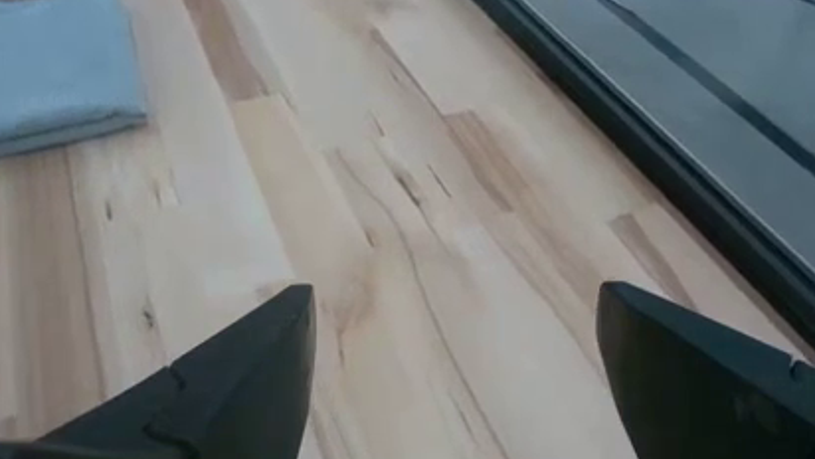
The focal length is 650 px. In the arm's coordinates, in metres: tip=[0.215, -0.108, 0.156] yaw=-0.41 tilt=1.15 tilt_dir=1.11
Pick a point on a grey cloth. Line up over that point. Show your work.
Grey cloth: pixel (0, 80)
Going straight down, the gripper lands: below the image
Gap right in the image ~ -0.235 m
Gap up in the image ~ 0.261 m
Image right, in the arm's axes = (cos(yaw), sin(yaw)) = (cos(-0.41), sin(-0.41)) = (0.917, -0.399)
Image up, in the arm's axes = (-sin(yaw), cos(yaw)) = (0.399, 0.917)
Move = gap right * image right + gap up * image up = -0.235 * (0.917, -0.399) + 0.261 * (0.399, 0.917) = (-0.111, 0.333) m
Goal = tip + move = (0.215, -0.108) + (-0.111, 0.333) = (0.104, 0.225) m
Distance to move = sqrt((-0.111)**2 + 0.333**2) = 0.351 m
Lined up before moving (within 0.02 m)? 0.351 >= 0.02, so no
